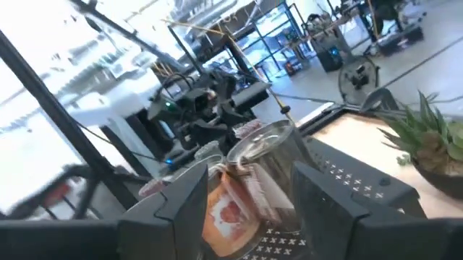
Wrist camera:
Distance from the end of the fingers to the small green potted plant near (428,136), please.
Roughly 30.7 cm.
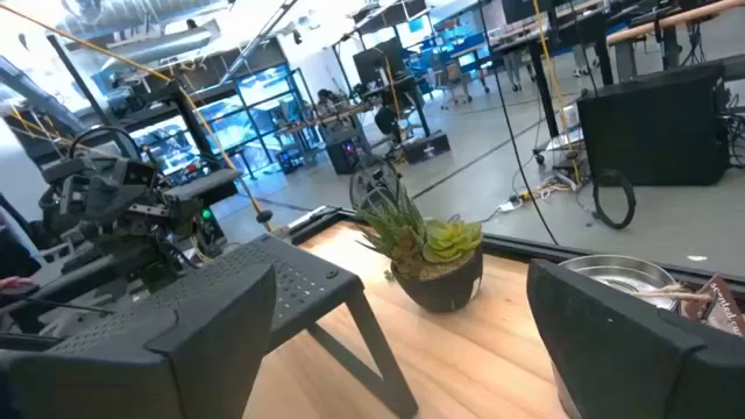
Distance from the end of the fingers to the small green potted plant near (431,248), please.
Roughly 29.3 cm.
